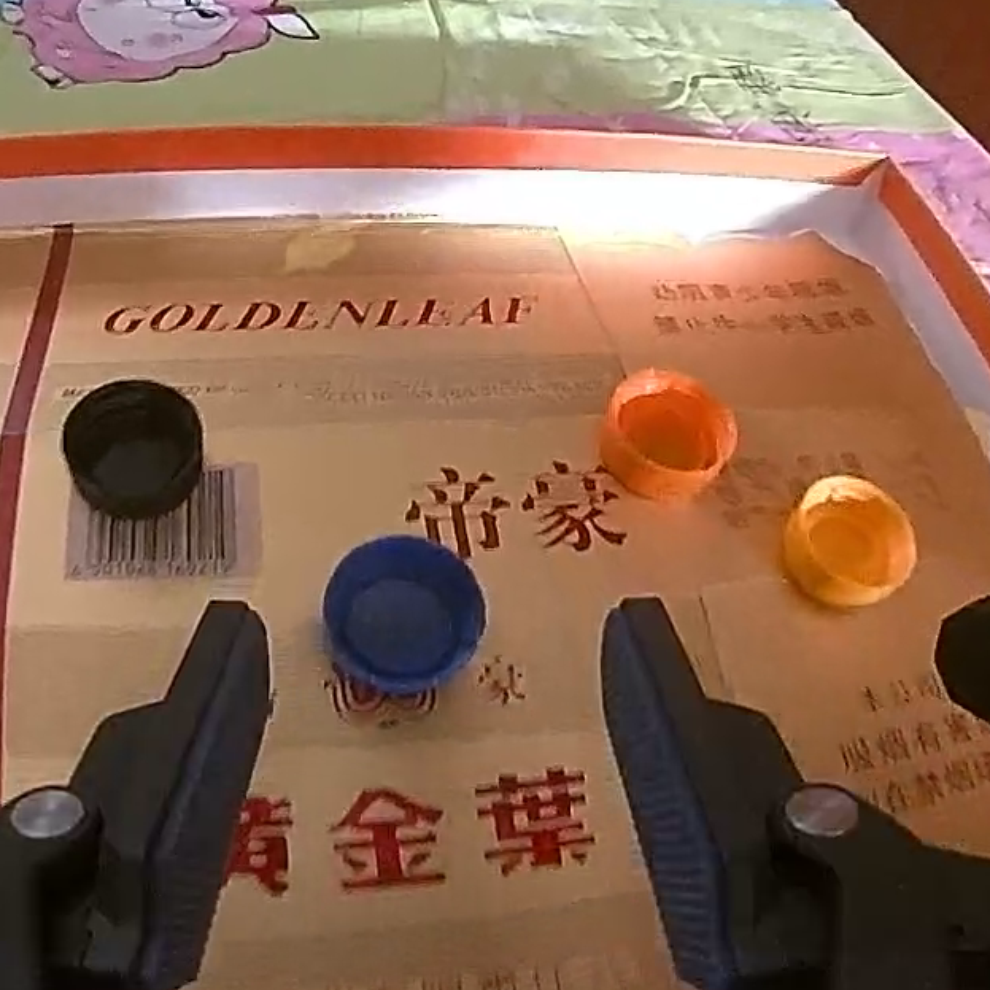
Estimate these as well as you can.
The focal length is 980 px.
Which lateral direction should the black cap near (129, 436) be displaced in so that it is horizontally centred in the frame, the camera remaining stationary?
Right
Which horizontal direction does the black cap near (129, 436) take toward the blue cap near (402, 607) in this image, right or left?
Right
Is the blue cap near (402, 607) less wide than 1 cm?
No
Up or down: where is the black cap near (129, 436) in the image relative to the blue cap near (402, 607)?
Up
